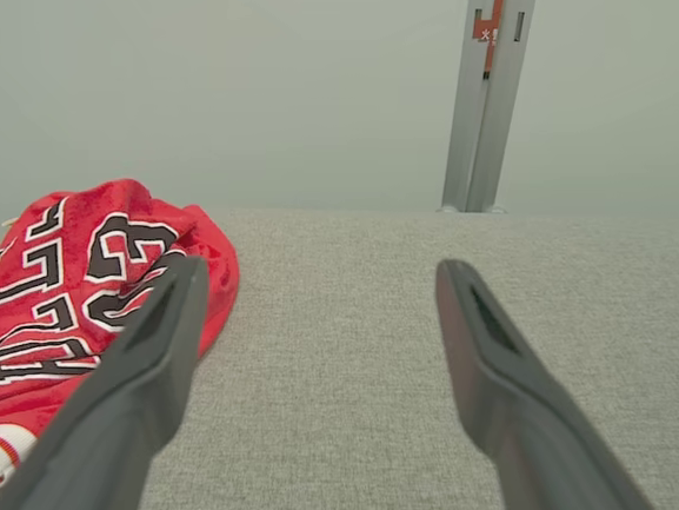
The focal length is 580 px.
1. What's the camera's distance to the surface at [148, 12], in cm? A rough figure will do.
About 67 centimetres from the camera.
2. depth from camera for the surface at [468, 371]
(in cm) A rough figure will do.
That's 9 centimetres.
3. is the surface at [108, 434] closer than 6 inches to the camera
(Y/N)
Y
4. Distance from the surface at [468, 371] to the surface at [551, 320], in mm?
It comes to 282 millimetres.
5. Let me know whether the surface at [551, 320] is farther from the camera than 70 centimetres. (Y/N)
N
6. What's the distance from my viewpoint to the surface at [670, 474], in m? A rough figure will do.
I'd estimate 0.26 metres.
